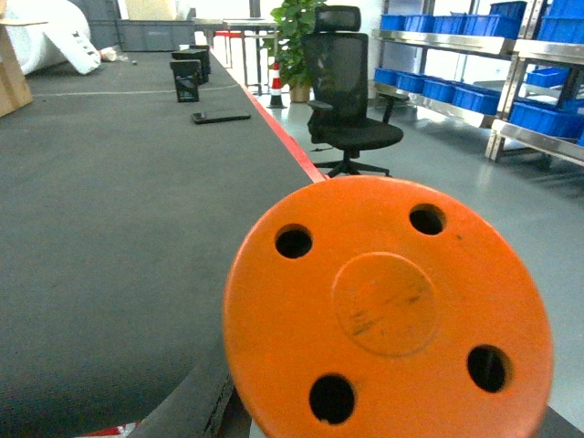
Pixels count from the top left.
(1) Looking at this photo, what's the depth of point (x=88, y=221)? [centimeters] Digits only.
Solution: 56.7
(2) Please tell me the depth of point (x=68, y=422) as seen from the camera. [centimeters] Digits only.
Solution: 33.4
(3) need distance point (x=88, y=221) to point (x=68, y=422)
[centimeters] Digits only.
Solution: 32.1
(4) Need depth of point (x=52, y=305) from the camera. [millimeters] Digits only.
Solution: 406
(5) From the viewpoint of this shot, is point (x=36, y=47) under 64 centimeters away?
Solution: no
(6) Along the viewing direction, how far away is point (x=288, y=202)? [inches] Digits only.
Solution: 3.3
